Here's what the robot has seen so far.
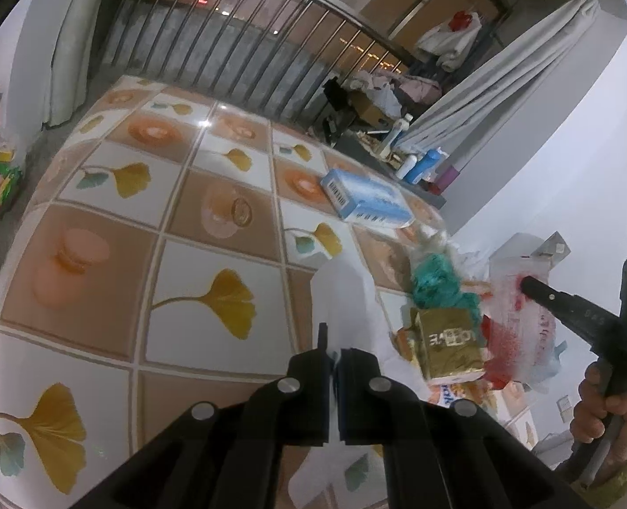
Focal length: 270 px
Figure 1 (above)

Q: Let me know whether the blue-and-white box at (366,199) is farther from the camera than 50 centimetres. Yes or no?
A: No.
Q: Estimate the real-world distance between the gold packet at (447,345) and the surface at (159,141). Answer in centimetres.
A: About 34.5 centimetres.
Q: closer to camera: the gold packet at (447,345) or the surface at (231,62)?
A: The gold packet at (447,345).
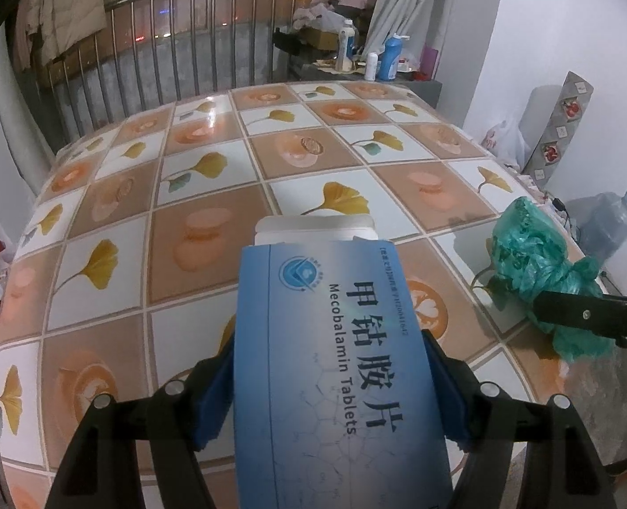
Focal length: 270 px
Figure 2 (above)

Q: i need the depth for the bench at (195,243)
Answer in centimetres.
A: About 17.3 centimetres.
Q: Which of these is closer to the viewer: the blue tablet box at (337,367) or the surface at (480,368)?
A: The blue tablet box at (337,367).
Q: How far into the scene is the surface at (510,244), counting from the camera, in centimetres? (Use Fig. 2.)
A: About 13.1 centimetres.
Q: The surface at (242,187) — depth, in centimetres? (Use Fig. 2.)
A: About 21.3 centimetres.
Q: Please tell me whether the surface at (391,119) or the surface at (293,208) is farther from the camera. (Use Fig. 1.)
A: The surface at (391,119).
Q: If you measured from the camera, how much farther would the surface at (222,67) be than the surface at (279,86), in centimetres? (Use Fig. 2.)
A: About 121.5 centimetres.
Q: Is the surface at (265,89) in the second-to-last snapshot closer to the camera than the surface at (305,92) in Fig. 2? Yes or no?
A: No.
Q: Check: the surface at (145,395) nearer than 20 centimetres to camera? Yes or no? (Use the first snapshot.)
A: Yes.
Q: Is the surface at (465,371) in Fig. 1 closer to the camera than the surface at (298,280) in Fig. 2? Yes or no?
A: No.
